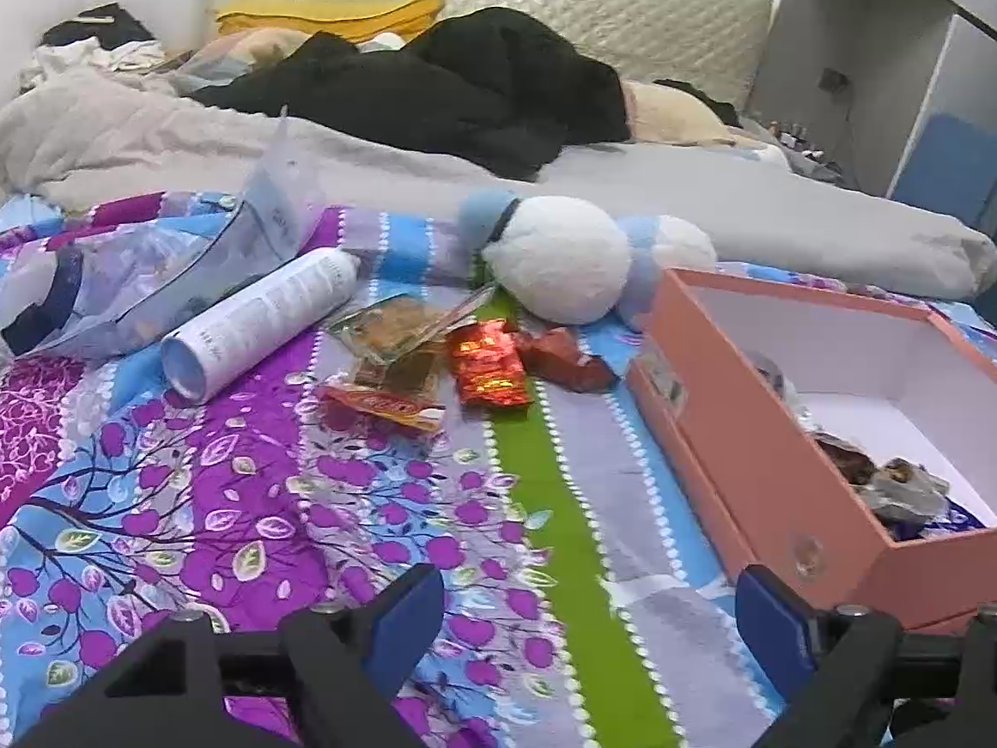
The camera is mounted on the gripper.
Q1. Which side edge of the image, right or left, would the pink box located at (782, 472) reach first if pushed sideways along the shortest route out?
A1. Right

Q2. Would a left-to-right scan of this photo reach the dark red wrapper before the orange pack located at (383, 404)?
A2. No

Q3. If this photo were printed and then turned round through a full circle, which side would the pink box located at (782, 472) be on, left or right?
A3. Right

Q4. From which side of the photo should a sideways-moving cover start so that the orange pack located at (383, 404) stays visible longer than the dark red wrapper, left or right?
A4. Right

